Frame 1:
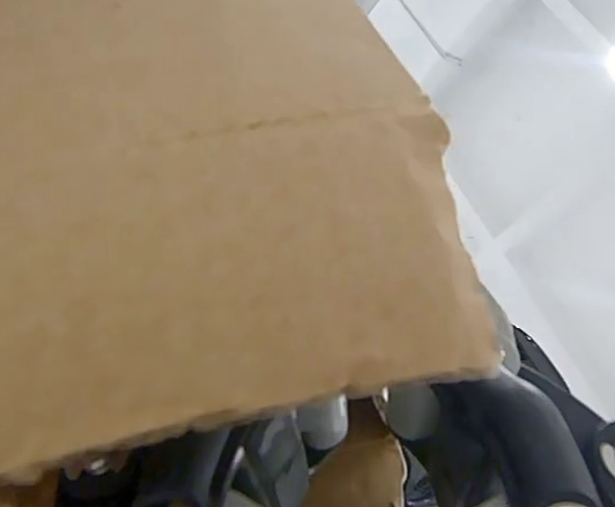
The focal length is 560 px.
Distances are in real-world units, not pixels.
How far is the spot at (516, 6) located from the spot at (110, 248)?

The 3D distance between the spot at (516, 6) and the spot at (110, 248) comes to 6606 millimeters.

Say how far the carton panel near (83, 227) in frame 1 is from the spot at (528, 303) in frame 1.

A straight line from the carton panel near (83, 227) in frame 1 to the spot at (528, 303) in frame 1 would be 6084 millimeters long.

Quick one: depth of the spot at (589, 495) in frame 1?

The spot at (589, 495) in frame 1 appears at a camera distance of 68 millimeters.

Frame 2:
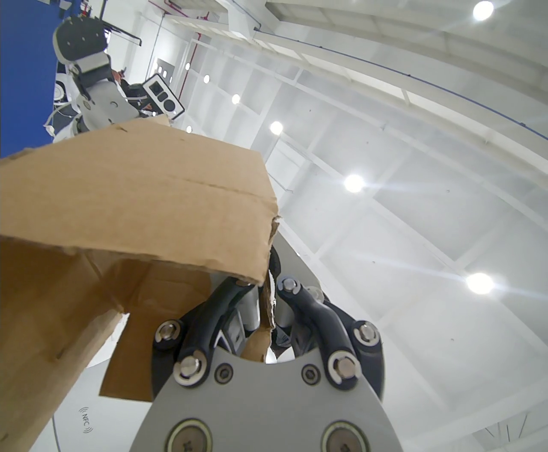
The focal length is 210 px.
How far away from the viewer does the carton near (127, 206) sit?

From the lens, the carton near (127, 206) is about 69 millimeters away.

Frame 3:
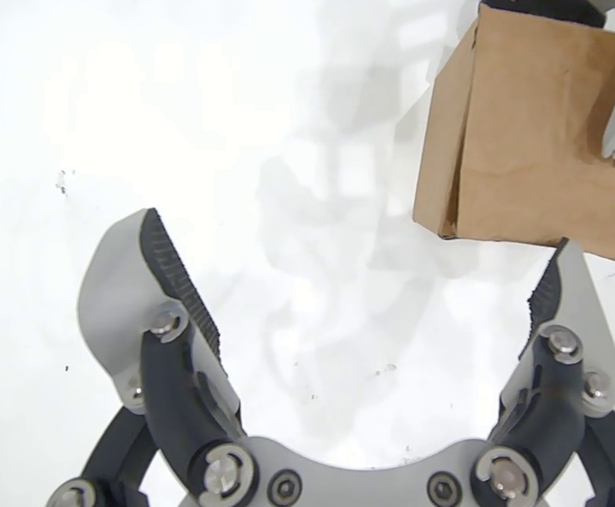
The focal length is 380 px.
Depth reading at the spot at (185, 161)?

From the look of it, the spot at (185, 161) is 222 millimeters from the camera.

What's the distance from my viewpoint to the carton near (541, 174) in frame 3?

The estimated depth of the carton near (541, 174) in frame 3 from the camera is 111 millimeters.

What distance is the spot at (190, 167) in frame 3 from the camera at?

In camera coordinates, the spot at (190, 167) in frame 3 has a depth of 222 millimeters.

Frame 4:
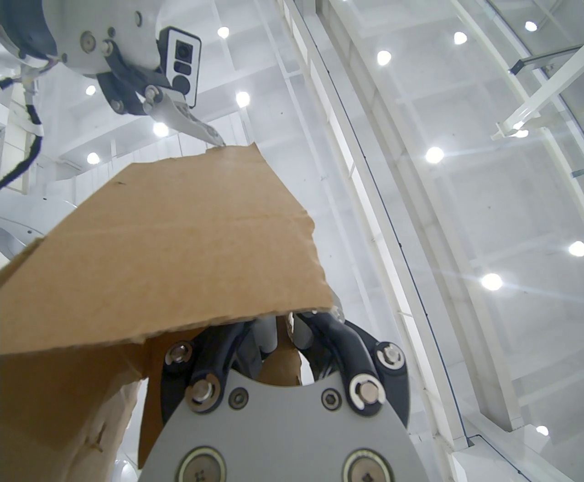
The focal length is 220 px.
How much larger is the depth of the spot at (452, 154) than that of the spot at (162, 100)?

Along the optical axis, the spot at (452, 154) is offset behind the spot at (162, 100) by 3938 millimeters.

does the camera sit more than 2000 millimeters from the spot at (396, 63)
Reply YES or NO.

YES

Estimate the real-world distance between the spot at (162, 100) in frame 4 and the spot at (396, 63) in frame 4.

A string stretched from the spot at (162, 100) in frame 4 to the spot at (396, 63) in frame 4 would measure 6061 millimeters.

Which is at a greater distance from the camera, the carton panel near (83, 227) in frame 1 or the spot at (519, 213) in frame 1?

Between the carton panel near (83, 227) in frame 1 and the spot at (519, 213) in frame 1, the more distant from the lens is the spot at (519, 213) in frame 1.

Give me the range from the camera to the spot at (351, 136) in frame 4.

From where the picture was taken, the spot at (351, 136) in frame 4 is about 4294 millimeters away.

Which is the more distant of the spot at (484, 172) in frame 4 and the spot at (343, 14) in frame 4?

Ranking the spot at (484, 172) in frame 4 and the spot at (343, 14) in frame 4 by depth, the farther comes out as the spot at (343, 14) in frame 4.

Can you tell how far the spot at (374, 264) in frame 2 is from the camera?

The camera is separated from the spot at (374, 264) in frame 2 by 5090 millimeters.

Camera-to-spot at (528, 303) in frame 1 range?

The picture puts the spot at (528, 303) in frame 1 at a depth of 5667 millimeters.

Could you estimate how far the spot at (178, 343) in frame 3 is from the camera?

The picture puts the spot at (178, 343) in frame 3 at a depth of 82 millimeters.

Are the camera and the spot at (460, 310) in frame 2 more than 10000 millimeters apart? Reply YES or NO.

NO

